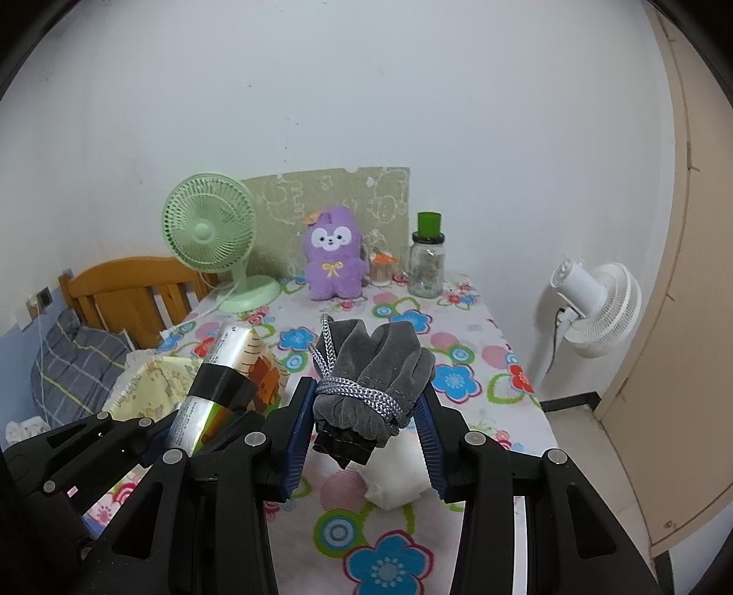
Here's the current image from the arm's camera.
First claim: the green desk fan located at <210, 222> is not nearer the camera than the grey drawstring pouch located at <375, 376>. Second claim: the grey drawstring pouch located at <375, 376> is not nearer the camera than the green desk fan located at <210, 222>. Which is mistaken, the first claim or the second claim? -> the second claim
If a spotlight sweeping sideways lit the purple plush rabbit located at <332, 242> first and then the green desk fan located at <210, 222>, which way was it moving, left or right? -> left
Panning a tight window horizontally from the grey drawstring pouch located at <375, 376> toward the green desk fan located at <210, 222>: is that a pan to the left or right? -> left
To focus on the grey drawstring pouch located at <375, 376> instead of the purple plush rabbit located at <332, 242>, should a photographer set the lens farther or nearer? -> nearer
